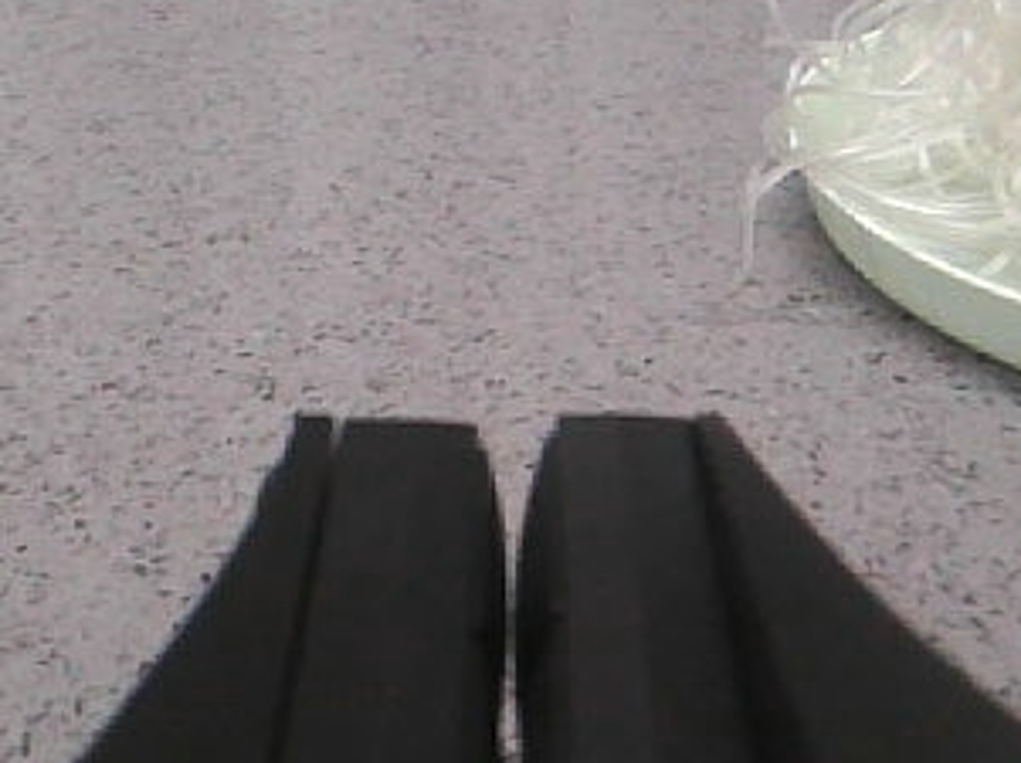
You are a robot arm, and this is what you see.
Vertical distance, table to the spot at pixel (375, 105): 0.000 m
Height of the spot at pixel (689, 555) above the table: 0.094 m
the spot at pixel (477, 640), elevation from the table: 0.096 m
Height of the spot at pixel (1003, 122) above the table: 0.036 m
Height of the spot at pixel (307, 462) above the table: 0.096 m
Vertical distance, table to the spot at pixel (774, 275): 0.000 m
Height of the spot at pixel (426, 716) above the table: 0.098 m
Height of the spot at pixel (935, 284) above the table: 0.016 m
